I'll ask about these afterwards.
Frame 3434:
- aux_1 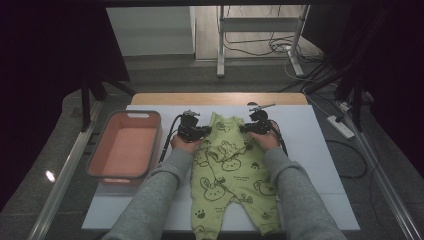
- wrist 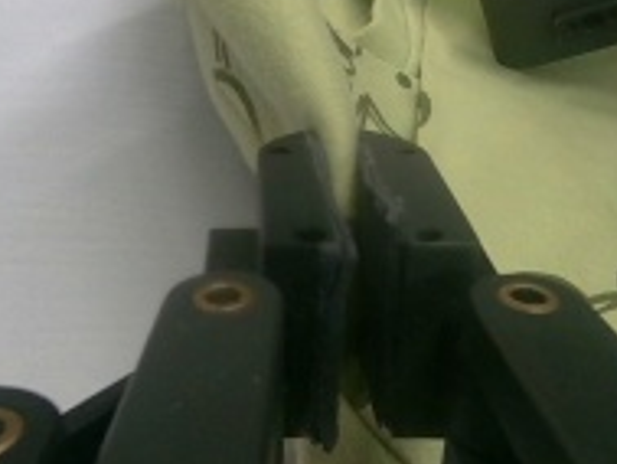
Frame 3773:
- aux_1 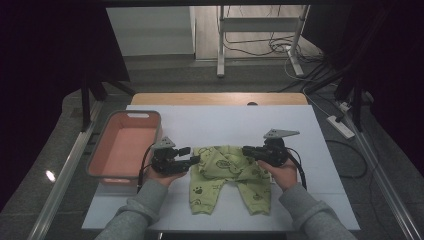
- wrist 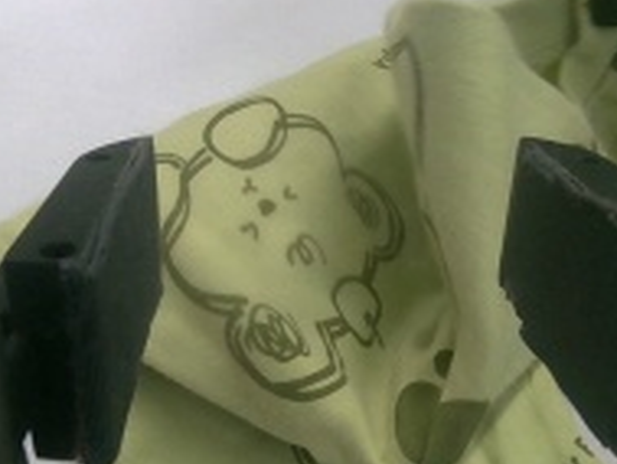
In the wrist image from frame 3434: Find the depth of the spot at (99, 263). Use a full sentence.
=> The distance between the lens and the spot at (99, 263) is 5.8in.
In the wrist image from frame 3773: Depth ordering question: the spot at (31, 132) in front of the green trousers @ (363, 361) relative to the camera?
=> no
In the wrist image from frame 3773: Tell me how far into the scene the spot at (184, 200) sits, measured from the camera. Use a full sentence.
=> The camera sees the spot at (184, 200) at a depth of 6.9in.
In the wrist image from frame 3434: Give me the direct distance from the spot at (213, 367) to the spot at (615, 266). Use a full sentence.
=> As the crow flies, the spot at (213, 367) to the spot at (615, 266) is 5.3in.
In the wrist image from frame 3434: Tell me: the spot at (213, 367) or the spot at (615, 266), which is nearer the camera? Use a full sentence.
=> Of the spot at (213, 367) and the spot at (615, 266), the shallower in depth is the spot at (213, 367).
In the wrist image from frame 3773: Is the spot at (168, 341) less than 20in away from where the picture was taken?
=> yes
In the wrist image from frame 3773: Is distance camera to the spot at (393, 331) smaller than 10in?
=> yes
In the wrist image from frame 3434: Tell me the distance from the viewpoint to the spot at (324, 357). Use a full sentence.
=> The spot at (324, 357) sits 3.5in from the camera.
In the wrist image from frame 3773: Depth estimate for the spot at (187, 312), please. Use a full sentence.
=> Measured from the camera, the spot at (187, 312) is 6.5in away.
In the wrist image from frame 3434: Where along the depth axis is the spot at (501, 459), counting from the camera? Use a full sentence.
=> Judging by eye, the spot at (501, 459) is 3.1in from the camera.
